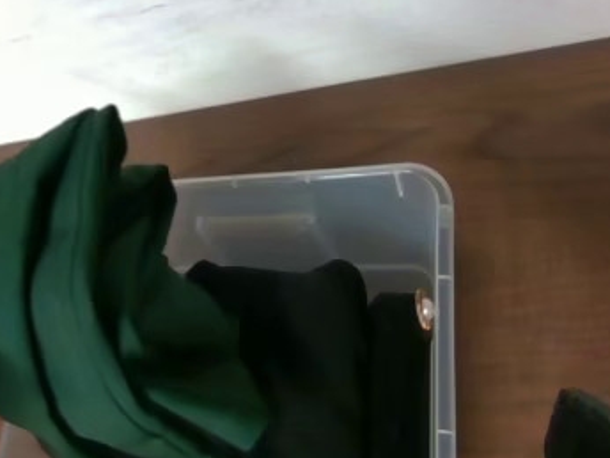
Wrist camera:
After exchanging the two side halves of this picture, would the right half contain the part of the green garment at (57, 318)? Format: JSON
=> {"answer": "yes"}
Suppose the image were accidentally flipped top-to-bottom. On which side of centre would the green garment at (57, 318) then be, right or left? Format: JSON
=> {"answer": "left"}
